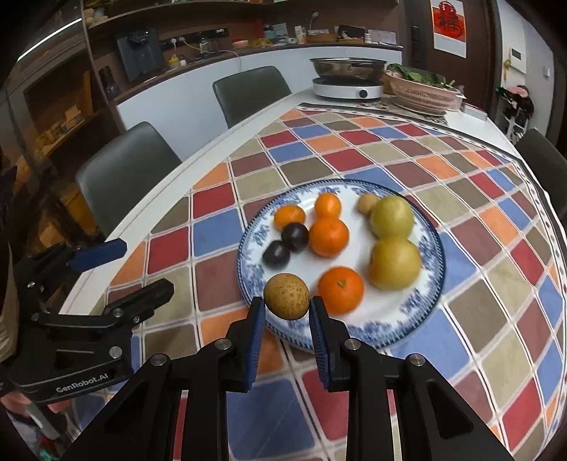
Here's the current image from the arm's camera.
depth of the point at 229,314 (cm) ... 19.8
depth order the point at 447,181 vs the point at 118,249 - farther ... point at 447,181
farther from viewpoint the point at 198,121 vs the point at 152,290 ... point at 198,121
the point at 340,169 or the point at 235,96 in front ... point at 340,169
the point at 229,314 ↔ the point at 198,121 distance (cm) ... 106.0
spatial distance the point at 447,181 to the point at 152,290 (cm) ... 40.2
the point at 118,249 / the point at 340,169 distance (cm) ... 31.3
